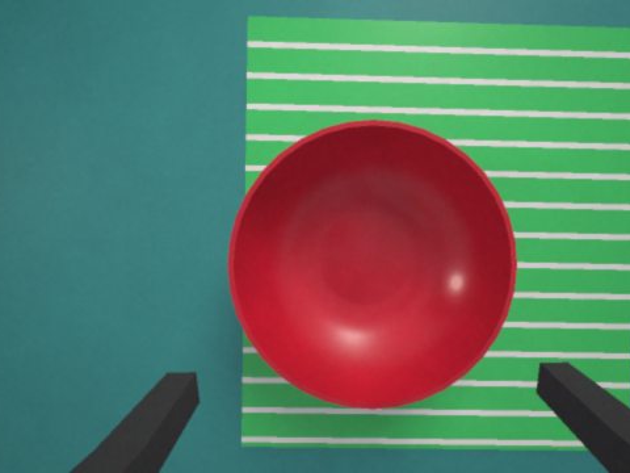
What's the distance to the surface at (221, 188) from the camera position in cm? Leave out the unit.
21.7
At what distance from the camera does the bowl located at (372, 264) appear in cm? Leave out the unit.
20.5
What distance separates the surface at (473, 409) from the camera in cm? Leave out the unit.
20.6
